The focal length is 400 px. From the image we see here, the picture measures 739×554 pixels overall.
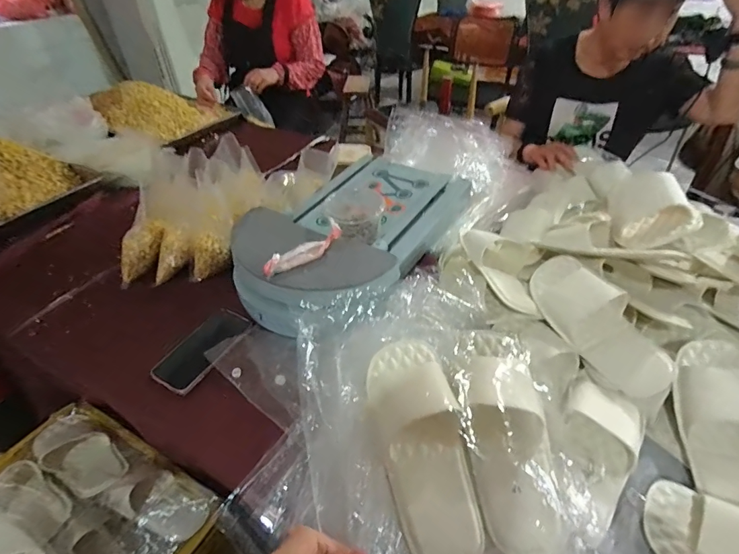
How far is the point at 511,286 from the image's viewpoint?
0.65 meters

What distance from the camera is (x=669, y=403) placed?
0.54m

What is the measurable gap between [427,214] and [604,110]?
23.65 inches

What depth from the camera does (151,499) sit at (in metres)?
0.68

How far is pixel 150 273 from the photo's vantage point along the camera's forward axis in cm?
77.8

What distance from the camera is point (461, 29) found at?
2447 mm

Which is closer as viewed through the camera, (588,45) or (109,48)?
(588,45)

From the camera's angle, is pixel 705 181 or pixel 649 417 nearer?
pixel 649 417

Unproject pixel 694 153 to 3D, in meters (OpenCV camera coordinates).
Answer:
(1.020, -0.389, 1.275)

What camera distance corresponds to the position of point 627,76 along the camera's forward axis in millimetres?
1030

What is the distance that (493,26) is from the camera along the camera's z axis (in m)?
2.40

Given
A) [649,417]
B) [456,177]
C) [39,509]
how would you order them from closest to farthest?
[649,417]
[39,509]
[456,177]

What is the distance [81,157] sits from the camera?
117.4 centimetres

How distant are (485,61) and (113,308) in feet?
8.41

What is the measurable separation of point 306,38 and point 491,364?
1.35 metres

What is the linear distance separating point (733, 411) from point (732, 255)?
0.781 feet

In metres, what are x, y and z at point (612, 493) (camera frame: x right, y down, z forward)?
(0.289, 0.257, 0.485)

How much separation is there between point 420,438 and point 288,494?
176 mm

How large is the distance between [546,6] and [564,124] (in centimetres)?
134.6

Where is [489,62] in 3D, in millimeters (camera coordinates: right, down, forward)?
(742, -1337, 2502)

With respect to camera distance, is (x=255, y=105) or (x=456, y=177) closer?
(x=456, y=177)

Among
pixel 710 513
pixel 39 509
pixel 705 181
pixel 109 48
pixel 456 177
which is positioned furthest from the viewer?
pixel 109 48

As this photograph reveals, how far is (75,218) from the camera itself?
0.94 m
